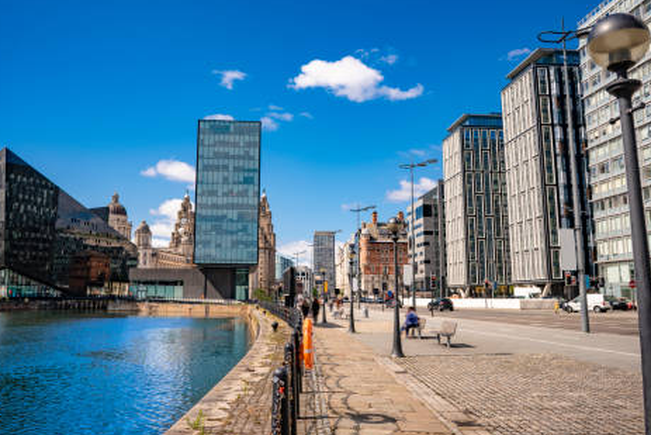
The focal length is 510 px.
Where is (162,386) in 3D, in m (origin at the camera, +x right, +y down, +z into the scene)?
(-6.84, 7.02, 21.13)

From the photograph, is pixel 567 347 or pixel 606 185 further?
pixel 606 185

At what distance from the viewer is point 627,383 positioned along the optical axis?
11.5 m

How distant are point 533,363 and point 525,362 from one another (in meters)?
0.31

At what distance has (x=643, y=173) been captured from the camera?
65.1 meters

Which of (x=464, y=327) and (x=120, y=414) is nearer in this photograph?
(x=120, y=414)

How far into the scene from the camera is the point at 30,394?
19.0 m

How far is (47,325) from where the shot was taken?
54.2 m

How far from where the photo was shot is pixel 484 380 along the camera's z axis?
12.1 m

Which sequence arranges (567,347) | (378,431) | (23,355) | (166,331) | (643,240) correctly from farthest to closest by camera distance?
1. (166,331)
2. (23,355)
3. (567,347)
4. (378,431)
5. (643,240)

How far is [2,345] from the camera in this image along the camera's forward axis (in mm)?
34805

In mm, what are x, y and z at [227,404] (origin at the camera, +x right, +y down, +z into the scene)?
(-2004, 3755, 10303)

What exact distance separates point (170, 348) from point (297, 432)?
31.0 m

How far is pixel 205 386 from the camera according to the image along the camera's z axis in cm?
2182

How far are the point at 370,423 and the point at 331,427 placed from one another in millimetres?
651

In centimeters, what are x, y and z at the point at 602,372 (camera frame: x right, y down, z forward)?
(679, 378, 1310)

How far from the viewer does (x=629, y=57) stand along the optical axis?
15.0ft

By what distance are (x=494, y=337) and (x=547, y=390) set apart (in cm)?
1390

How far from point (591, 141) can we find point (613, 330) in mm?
50684

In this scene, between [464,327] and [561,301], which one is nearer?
[464,327]

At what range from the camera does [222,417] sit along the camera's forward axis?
30.1 feet

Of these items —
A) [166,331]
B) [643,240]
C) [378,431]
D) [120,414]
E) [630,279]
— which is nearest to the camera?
[643,240]

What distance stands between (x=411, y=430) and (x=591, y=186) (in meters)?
76.0
